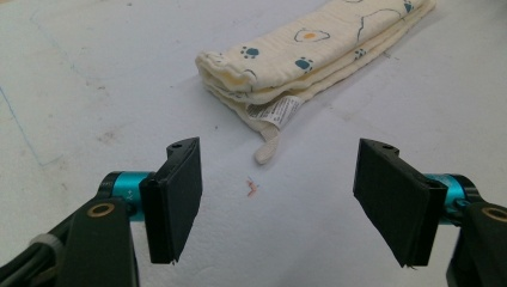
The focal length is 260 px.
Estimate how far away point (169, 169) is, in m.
0.077
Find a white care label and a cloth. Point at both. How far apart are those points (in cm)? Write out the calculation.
White care label: pixel (275, 113), depth ≈ 18.3 cm
Cloth: pixel (272, 72), depth ≈ 17.6 cm
Difference in the image plane ≈ 2.7 cm
Depth difference = 18.3 - 17.6 = 0.7 cm
Total distance = sqrt(difference in the image plane^2 + depth difference^2) = sqrt(2.7^2 + 0.7^2) = 2.8 cm
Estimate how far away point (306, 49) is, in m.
0.202
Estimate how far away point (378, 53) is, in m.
0.241
